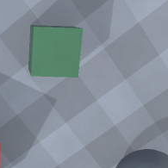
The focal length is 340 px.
Input: Along the viewing direction, how far away is the cube @ [54, 51] in millimetres? Number only.
Output: 217
Input: Along the viewing direction, how far away is the spot at pixel [54, 72] in millimetres? Number only.
Output: 220
Input: Along the viewing direction, how far away is the spot at pixel [145, 147] in millimetres? Number only.
Output: 279
Input: Along the viewing direction, how far away is the spot at pixel [80, 120] in millimetres? Number only.
Output: 263
